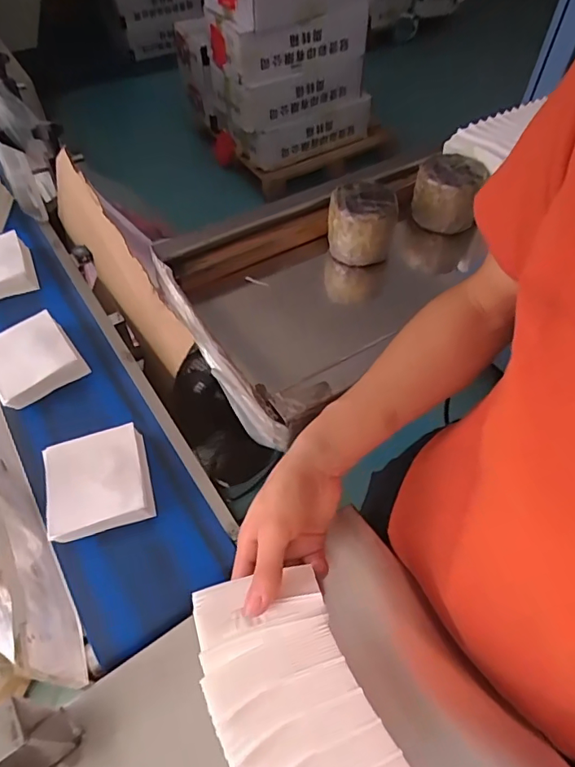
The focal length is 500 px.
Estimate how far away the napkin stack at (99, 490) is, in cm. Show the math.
Edges: (45, 497), (149, 468)
Actual span ≈ 10.5 cm
Span in pixels = √((149 − 45)² + (497 − 468)²) = 108 px
Depth = focal length × actual span ÷ span in pixels = 500 × 10.5 ÷ 108 = 48.6 cm
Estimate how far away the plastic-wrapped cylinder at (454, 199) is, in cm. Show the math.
Edges: (460, 154), (433, 232)
Actual span ≈ 11.7 cm
Span in pixels = √((460 − 433)² + (232 − 154)²) = 83 px
Depth = focal length × actual span ÷ span in pixels = 500 × 11.7 ÷ 83 = 70.5 cm
